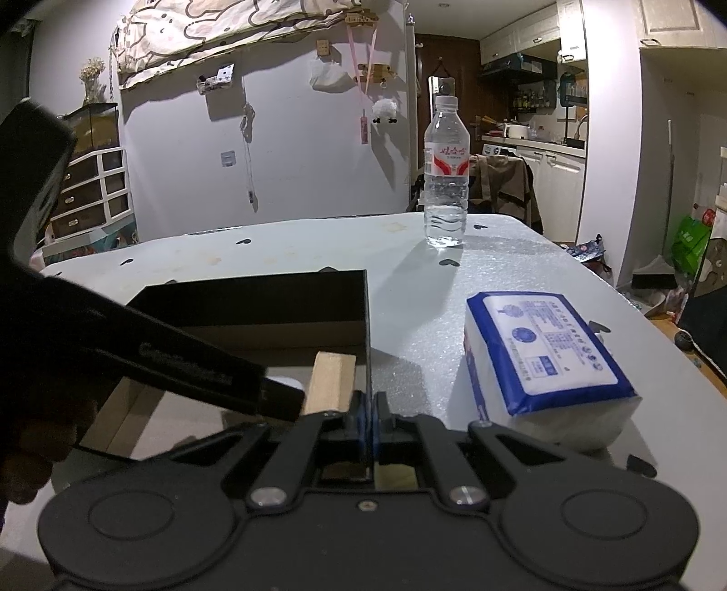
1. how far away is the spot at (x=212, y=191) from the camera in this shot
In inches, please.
44.0 inches.
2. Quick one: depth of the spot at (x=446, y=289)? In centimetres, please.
36.5 centimetres.
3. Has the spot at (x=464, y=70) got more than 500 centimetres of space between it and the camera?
Nope.
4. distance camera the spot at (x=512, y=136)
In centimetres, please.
226.8 centimetres.
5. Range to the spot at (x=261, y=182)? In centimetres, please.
112.3 centimetres.
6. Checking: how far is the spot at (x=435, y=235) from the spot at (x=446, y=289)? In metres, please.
0.148 metres.
